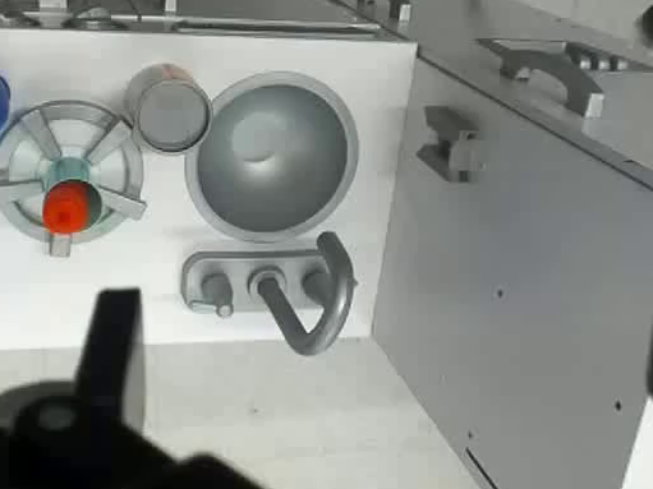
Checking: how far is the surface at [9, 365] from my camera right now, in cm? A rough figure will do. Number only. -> 131
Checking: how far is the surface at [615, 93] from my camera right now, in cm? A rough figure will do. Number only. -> 76
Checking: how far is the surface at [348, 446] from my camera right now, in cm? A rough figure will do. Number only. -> 155
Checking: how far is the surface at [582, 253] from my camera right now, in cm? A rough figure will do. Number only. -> 63
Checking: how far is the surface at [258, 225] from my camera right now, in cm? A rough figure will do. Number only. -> 86
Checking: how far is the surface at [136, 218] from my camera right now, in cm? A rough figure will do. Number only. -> 80
